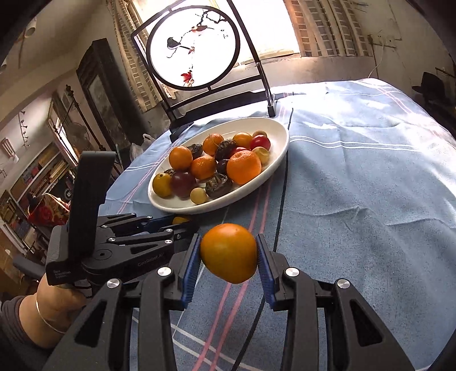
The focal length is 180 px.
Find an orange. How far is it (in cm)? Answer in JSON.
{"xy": [228, 252], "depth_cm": 10.4}
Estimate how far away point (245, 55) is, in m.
0.872
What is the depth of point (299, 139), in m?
0.264
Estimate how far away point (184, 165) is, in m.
0.258
